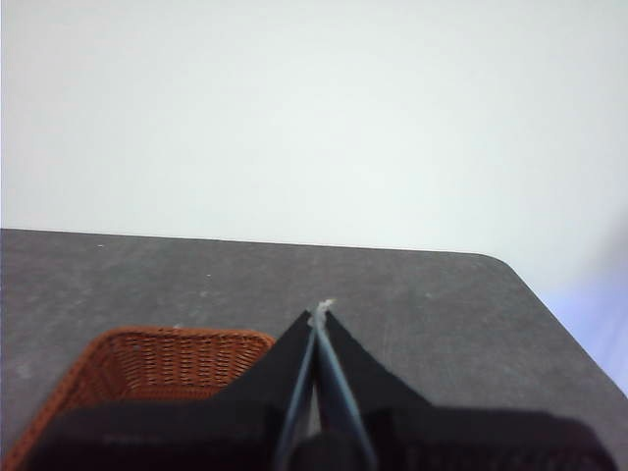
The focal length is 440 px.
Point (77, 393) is 5.4 cm above the table.
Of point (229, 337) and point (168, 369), point (229, 337) is higher.
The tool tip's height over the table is 28.1 cm.
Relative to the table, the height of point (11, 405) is 0.0 cm.
